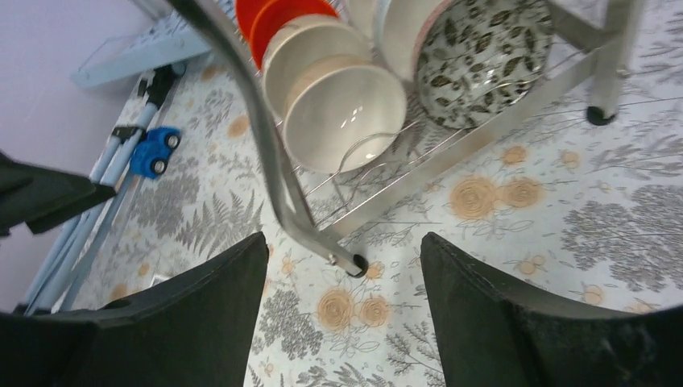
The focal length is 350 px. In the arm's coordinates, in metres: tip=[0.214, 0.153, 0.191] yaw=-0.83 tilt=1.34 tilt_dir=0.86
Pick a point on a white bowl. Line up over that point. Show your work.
White bowl: at (349, 108)
Going straight down, the gripper lands at: (441, 302)
Offset right in the image: about -0.048 m
Offset up in the image: about 0.170 m
Image right, in the arm's axes = (cos(yaw), sin(yaw)) = (cos(-0.83), sin(-0.83)) = (0.675, -0.738)
Image up, in the arm's axes = (-sin(yaw), cos(yaw)) = (0.738, 0.675)
Move = offset right * image right + offset up * image up = -0.048 * (0.675, -0.738) + 0.170 * (0.738, 0.675) = (0.093, 0.150) m
Goal = tip + move = (0.214, 0.153) + (0.093, 0.150) = (0.307, 0.303) m
Distance to move = sqrt(0.093^2 + 0.150^2) = 0.176 m
Lined up before moving (within 0.02 m)? 0.176 >= 0.02, so no
